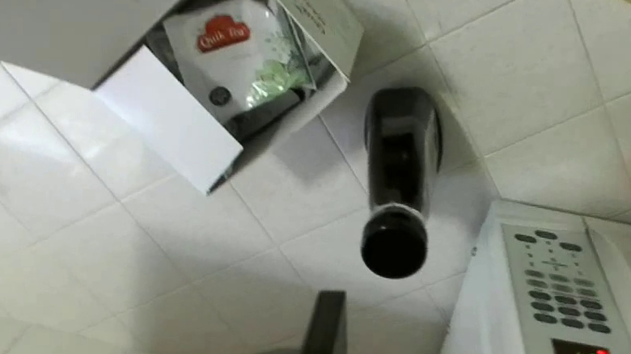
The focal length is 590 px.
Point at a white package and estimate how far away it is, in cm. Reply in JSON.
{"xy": [231, 54], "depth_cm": 38.8}
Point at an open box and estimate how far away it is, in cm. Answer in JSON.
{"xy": [300, 10], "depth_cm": 35.2}
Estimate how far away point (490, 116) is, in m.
0.50
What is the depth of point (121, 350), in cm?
67.8
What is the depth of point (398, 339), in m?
0.65
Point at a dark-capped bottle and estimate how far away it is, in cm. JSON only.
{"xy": [398, 159], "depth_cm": 40.7}
